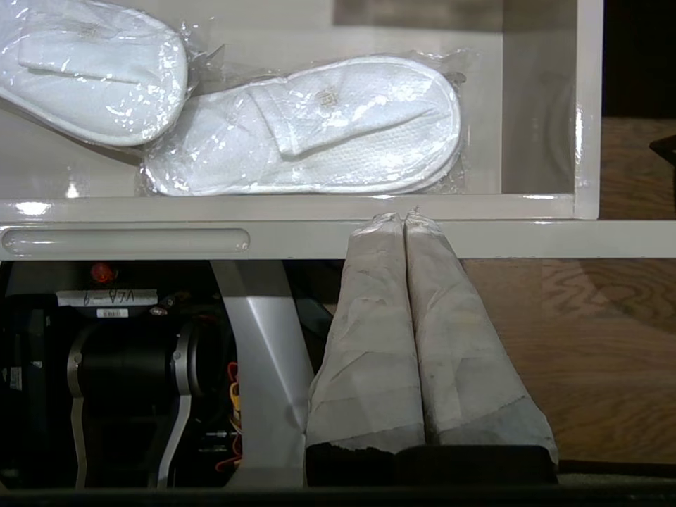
Prompt: How far away does point (96,30) sit from the point where this was shot (centimeters)? Reply in plain English.
Response: From the lens, point (96,30) is about 37.7 centimeters away.

Prompt: Camera-to-long slot handles at (124,240) range (centimeters)? Reply in plain English.
Response: In this image, the depth of the long slot handles at (124,240) is roughly 22.0 centimeters.

Prompt: What's the distance from my viewpoint to point (72,289) (centimeters)? Reply in plain English.
Response: Point (72,289) has a depth from the camera of 58.8 centimeters.

Prompt: If I'm looking through this camera, how far away is point (28,74) (centimeters)? Reply in plain English.
Response: Point (28,74) is at a depth of 37.5 centimeters.

